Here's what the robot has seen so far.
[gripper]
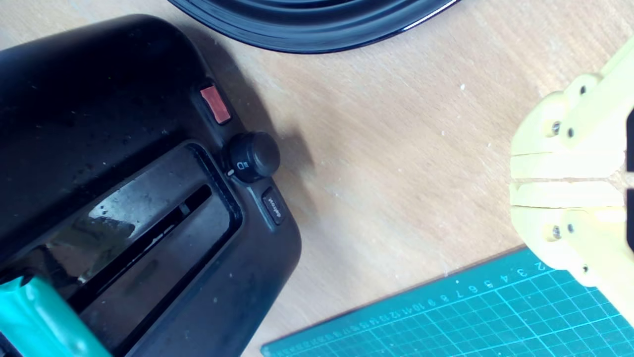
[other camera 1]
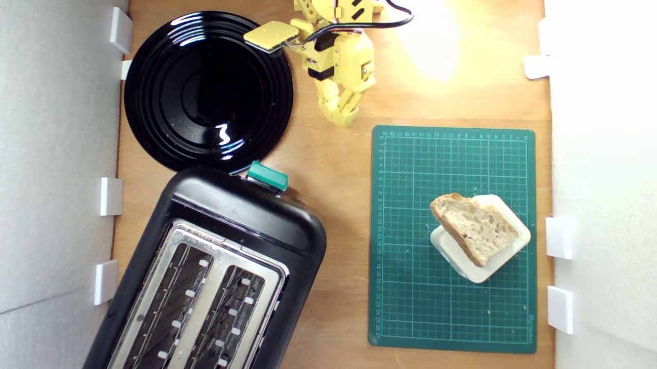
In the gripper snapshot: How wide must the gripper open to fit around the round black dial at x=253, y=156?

Roughly 3.7 cm.

